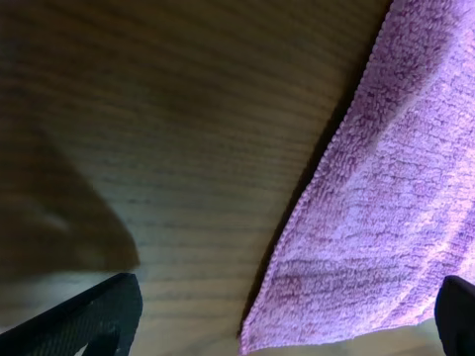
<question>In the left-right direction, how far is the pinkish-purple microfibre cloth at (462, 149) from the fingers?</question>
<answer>right by 4 in</answer>
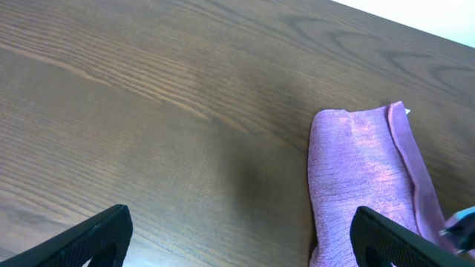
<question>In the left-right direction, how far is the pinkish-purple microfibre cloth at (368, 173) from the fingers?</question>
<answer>right by 7 in</answer>
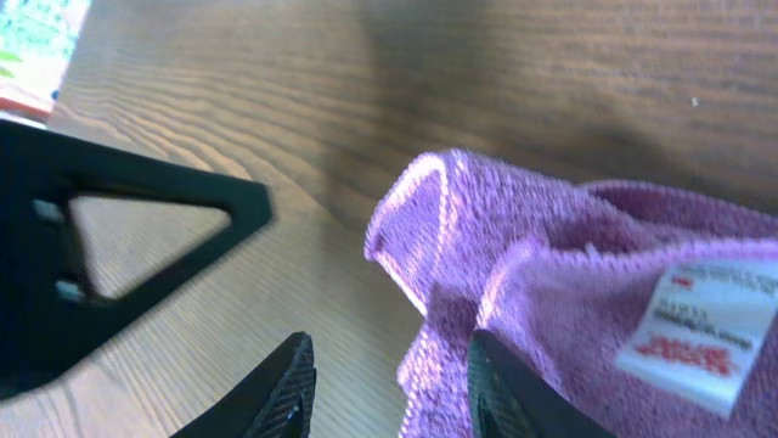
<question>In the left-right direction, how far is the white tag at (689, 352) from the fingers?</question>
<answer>right by 3 in</answer>
